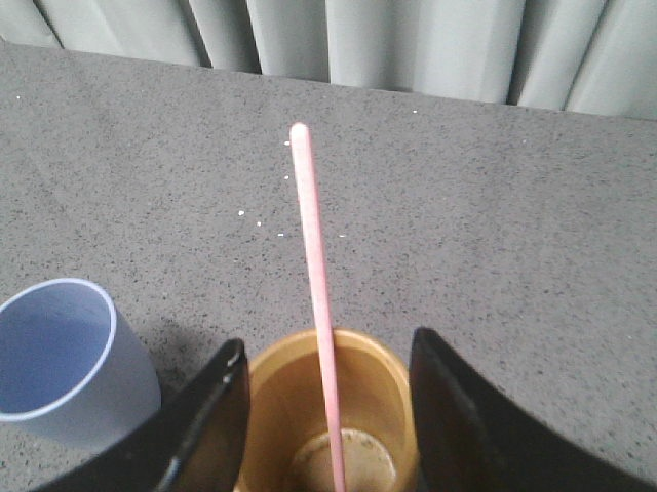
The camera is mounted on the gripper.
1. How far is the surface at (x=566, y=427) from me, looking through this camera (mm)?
312mm
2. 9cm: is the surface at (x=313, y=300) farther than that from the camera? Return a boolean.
True
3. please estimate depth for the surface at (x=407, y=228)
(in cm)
42.0cm
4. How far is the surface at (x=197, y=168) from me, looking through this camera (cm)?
48.8cm
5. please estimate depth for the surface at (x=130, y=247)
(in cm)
43.5cm
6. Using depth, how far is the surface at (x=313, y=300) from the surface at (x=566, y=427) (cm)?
20.7cm
